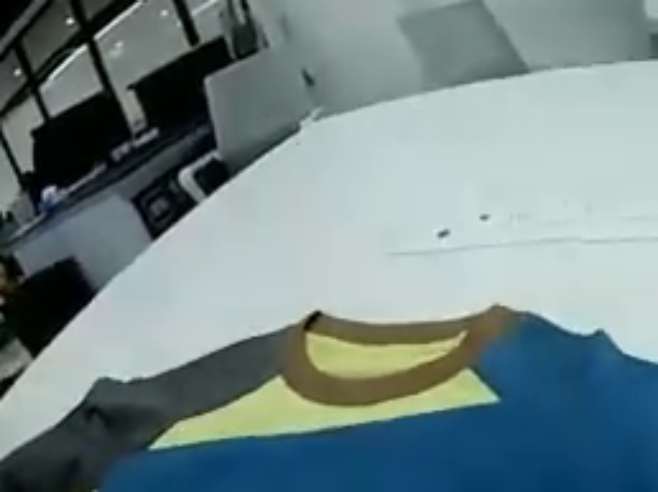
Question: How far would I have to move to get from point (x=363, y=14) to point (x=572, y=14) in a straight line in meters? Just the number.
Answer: 0.92

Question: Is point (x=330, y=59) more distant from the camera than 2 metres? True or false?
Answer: True.

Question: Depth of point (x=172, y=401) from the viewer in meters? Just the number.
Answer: 0.33

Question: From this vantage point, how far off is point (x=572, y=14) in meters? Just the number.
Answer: 2.11

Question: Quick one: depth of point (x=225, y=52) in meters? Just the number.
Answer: 2.73

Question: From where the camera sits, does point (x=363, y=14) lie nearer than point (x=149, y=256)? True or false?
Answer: False.

